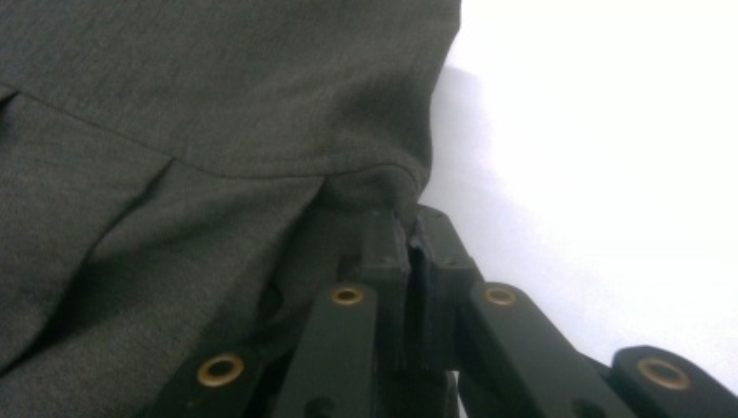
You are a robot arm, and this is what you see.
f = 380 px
- For this image, determine the depth of the surface at 321,117.
A: 0.13 m
B: 0.20 m
C: 0.08 m
D: 0.32 m
- A: 0.13 m
- For this image, determine the depth of the surface at 627,107.
A: 0.09 m
B: 0.19 m
- B: 0.19 m
- For this image, determine the depth of the surface at 488,345.
A: 0.06 m
B: 0.14 m
C: 0.03 m
- A: 0.06 m
- For this image, determine the depth of the surface at 319,216.
A: 0.19 m
B: 0.13 m
- B: 0.13 m
- For this image, determine the depth of the surface at 561,131.
A: 0.18 m
B: 0.12 m
- A: 0.18 m
- For this image, determine the depth of the surface at 335,108.
A: 0.13 m
B: 0.08 m
- A: 0.13 m
- depth of the surface at 138,242
A: 0.12 m
B: 0.06 m
- A: 0.12 m
